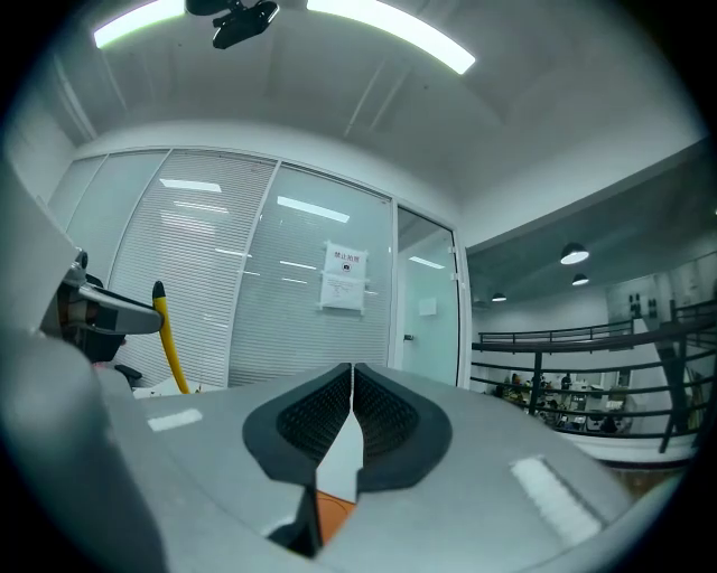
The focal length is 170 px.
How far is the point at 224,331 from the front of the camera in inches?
33.06

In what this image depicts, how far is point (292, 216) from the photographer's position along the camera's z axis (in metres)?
1.14

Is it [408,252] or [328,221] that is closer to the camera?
[328,221]

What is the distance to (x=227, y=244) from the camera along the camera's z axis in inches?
36.61

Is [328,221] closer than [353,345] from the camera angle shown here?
No

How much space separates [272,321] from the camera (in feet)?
3.18

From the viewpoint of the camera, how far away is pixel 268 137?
3.807 feet

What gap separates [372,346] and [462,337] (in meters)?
1.05

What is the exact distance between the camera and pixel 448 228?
1831 mm

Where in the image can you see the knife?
[168,340]

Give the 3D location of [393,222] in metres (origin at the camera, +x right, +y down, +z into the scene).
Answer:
(0.334, -0.552, 1.454)

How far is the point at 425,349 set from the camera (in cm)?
192.2

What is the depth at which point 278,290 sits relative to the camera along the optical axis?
1016 millimetres

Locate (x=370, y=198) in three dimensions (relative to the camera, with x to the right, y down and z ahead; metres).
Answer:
(0.123, -0.765, 1.429)

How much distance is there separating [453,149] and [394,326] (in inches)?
97.28

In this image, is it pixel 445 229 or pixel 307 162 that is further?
pixel 445 229

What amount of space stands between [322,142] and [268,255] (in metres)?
1.25

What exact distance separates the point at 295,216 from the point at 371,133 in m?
1.50
